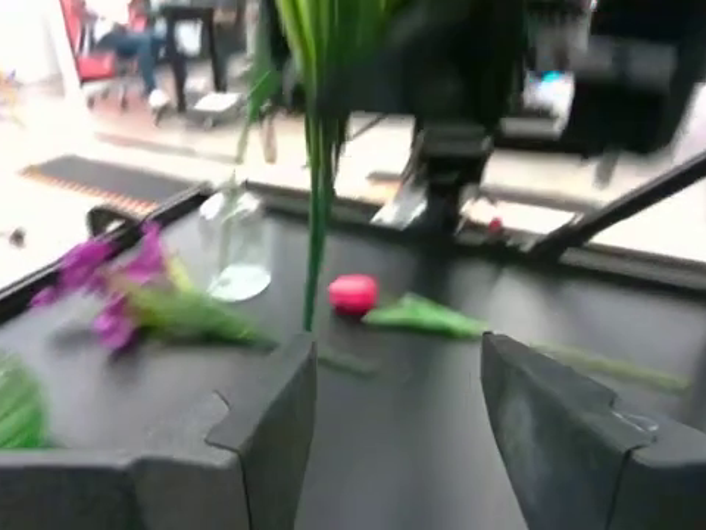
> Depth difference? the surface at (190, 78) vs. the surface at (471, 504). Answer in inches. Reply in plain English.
From the camera, the surface at (190, 78) is more distant than the surface at (471, 504) by 161.2 in.
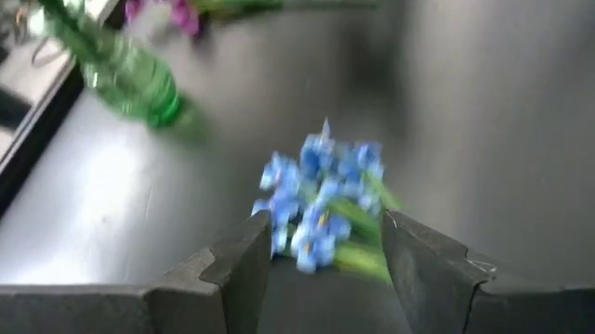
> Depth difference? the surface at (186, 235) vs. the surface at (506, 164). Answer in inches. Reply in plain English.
From the camera, the surface at (186, 235) is more distant than the surface at (506, 164) by 1.5 in.
